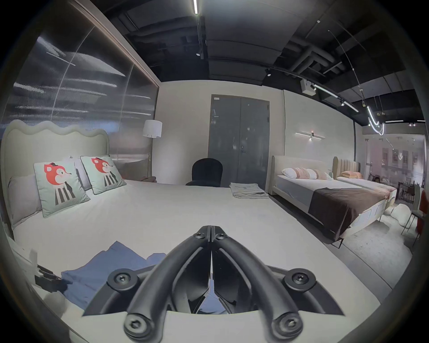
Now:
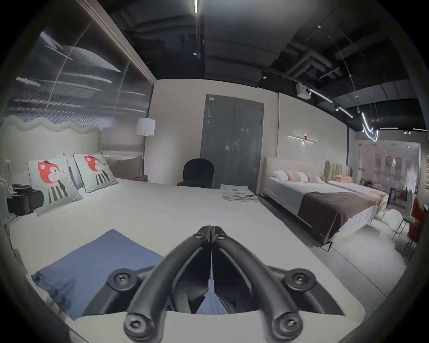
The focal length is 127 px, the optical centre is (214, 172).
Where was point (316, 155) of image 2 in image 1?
[323, 151]
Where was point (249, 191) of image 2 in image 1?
[259, 189]
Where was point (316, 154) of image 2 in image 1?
[324, 151]
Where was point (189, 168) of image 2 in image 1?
[197, 168]
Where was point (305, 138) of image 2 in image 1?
[312, 134]
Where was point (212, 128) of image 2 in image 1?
[219, 128]
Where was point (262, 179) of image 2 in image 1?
[270, 177]
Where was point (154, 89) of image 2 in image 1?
[159, 92]
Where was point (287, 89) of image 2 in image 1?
[292, 86]
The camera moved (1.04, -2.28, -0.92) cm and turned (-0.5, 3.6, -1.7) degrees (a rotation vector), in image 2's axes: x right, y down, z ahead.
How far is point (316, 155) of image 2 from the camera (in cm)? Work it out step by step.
In image 1: (323, 151)
Lens distortion: too large to triangulate
Depth by eye ≈ 299.0 cm
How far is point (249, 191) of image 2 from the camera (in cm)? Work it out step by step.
In image 1: (259, 189)
Lens distortion: small
With the camera's turn undone = (259, 189) rotated by (0.5, -3.6, 1.7) degrees = (250, 189)
Shift in y = 189 - 191 = -2 px, too small to triangulate
Depth by eye ≈ 117.2 cm
